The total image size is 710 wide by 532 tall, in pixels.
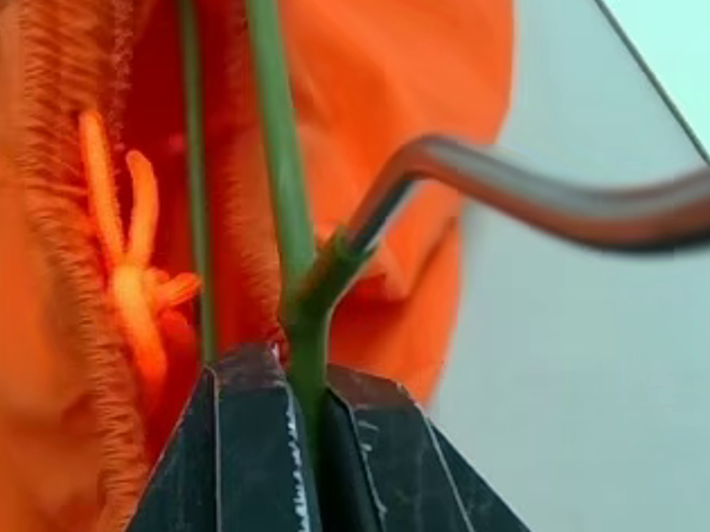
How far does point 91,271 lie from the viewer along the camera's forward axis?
0.125 m

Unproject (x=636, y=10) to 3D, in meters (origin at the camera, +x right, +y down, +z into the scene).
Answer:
(0.110, -0.101, 0.378)

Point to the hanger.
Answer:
(278, 57)

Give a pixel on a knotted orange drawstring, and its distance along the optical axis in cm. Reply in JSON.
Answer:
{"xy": [127, 249], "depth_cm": 13.5}

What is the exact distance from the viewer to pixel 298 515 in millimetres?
64

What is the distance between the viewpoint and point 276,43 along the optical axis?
0.360ft

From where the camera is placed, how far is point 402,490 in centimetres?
6.8

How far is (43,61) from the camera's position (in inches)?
5.42

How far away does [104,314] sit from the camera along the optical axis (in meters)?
0.122

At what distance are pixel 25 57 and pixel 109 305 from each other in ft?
0.147

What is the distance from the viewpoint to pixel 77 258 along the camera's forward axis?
0.125 m

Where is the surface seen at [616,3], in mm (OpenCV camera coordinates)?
(102, -103, 375)

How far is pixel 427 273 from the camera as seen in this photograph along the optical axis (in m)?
0.227
